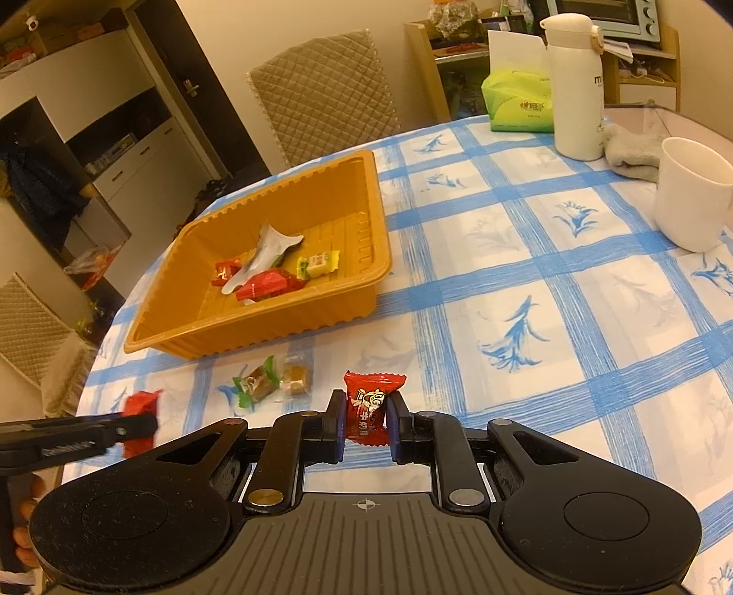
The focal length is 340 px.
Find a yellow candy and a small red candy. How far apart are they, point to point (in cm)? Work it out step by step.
Yellow candy: pixel (319, 263), depth ~ 33.8 cm
Small red candy: pixel (370, 405), depth ~ 13.1 cm
Difference across the image ~ 10.1 cm
Depth difference = 33.8 - 13.1 = 20.7 cm
Total distance = sqrt(difference across the image**2 + depth difference**2) = sqrt(10.1**2 + 20.7**2) = 23.0 cm
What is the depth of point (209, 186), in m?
2.715
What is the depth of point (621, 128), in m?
0.306
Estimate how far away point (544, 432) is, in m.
0.183
